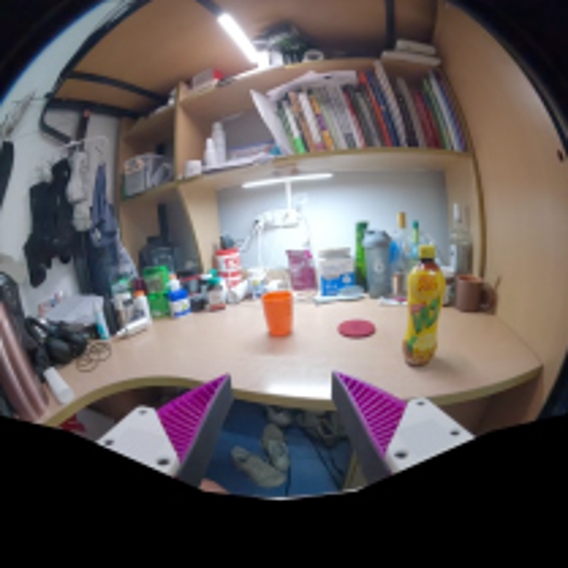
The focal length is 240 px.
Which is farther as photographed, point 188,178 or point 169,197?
point 169,197

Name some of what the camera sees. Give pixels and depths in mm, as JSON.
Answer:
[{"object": "small red disc", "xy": [357, 327], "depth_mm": 551}, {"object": "orange cup", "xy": [278, 311], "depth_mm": 542}, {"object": "wooden desk", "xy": [303, 357], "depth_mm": 456}]

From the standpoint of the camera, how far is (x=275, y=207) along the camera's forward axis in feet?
3.449

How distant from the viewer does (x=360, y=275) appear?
826 millimetres

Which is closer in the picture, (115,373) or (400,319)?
(115,373)

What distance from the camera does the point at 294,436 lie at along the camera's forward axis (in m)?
1.068

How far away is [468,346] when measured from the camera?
1.224 feet

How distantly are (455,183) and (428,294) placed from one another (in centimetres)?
64.5

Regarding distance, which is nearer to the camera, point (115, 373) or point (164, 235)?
point (115, 373)

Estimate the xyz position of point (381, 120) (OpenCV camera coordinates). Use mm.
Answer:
(296, -490, 539)

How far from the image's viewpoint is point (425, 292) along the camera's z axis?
335mm

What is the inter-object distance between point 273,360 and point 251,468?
2.652ft

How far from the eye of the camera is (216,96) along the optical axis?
0.634 metres

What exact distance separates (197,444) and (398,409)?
9.2 centimetres

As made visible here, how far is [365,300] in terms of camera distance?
0.752 m

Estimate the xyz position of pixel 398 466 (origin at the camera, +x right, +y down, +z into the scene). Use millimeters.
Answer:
(38, 60, 53)

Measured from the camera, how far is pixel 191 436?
81mm

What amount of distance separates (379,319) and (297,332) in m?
0.221
